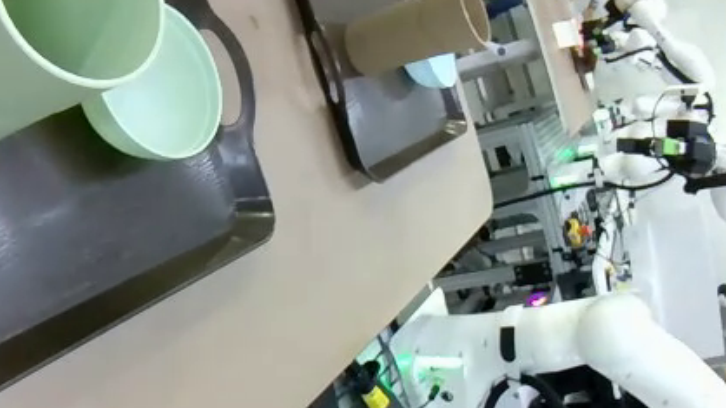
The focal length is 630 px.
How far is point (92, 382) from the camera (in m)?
0.382
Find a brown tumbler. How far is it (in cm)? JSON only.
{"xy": [410, 28], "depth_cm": 67.8}
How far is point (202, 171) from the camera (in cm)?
49.6
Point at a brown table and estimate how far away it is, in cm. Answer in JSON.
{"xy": [296, 315], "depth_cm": 57.8}
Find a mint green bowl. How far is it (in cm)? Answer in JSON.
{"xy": [165, 96], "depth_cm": 43.5}
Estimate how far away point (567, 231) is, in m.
2.279
